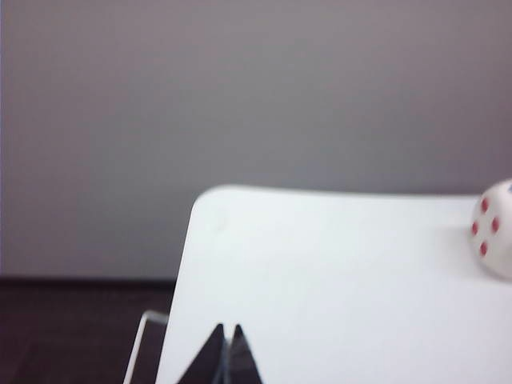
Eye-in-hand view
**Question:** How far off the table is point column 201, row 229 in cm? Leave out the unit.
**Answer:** 0.0

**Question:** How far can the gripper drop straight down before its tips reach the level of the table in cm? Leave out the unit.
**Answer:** 21.4

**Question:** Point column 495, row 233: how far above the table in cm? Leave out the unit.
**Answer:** 5.1

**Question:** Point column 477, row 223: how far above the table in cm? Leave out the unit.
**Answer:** 3.2

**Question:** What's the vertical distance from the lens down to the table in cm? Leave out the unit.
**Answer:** 30.1

